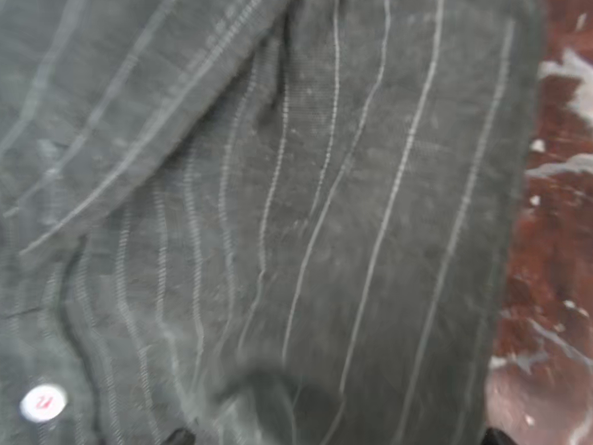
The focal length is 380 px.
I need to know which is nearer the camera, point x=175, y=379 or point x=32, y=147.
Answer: point x=32, y=147
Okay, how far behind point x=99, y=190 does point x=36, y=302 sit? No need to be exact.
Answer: 3 cm
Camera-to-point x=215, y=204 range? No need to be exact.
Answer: 11 cm
